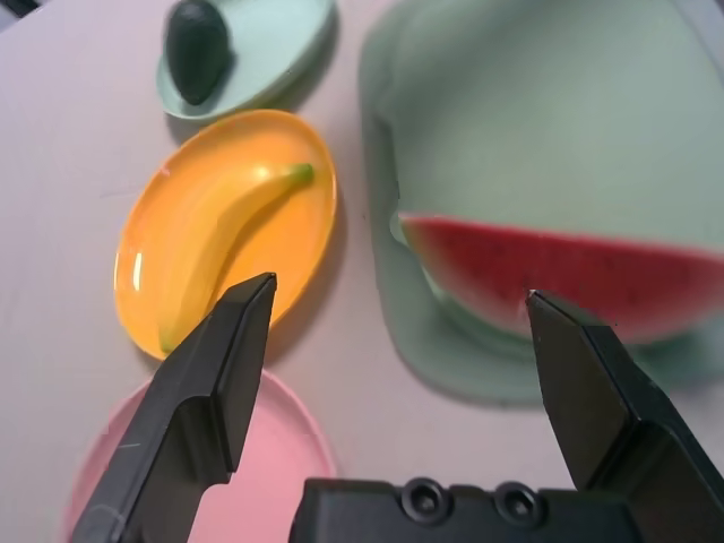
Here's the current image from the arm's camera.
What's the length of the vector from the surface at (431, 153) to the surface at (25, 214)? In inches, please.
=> 16.9 in
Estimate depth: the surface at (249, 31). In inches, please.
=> 16.5 in
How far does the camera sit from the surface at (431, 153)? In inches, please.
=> 11.6 in
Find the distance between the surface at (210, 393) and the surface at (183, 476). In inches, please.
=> 0.6 in
